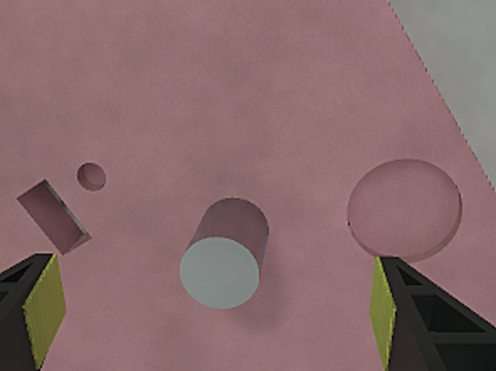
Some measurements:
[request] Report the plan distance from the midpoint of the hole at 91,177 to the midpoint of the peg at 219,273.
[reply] 53 millimetres
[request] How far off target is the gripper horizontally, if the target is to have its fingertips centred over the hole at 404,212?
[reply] 54 millimetres
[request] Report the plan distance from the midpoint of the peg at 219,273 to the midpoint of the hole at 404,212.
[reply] 59 millimetres
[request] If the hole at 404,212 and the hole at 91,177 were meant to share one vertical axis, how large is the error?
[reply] 109 millimetres
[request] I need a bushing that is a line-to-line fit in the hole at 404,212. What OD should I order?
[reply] 39 millimetres
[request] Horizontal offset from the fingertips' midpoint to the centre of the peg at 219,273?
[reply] 12 millimetres
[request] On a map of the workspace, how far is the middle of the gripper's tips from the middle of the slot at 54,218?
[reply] 71 millimetres
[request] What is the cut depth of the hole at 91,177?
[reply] 6 millimetres
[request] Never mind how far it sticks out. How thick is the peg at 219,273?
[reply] 24 millimetres
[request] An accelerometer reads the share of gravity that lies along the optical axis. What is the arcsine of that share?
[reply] 69°
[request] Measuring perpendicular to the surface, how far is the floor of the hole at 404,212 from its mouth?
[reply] 5 millimetres
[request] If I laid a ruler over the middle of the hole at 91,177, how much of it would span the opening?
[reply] 11 millimetres
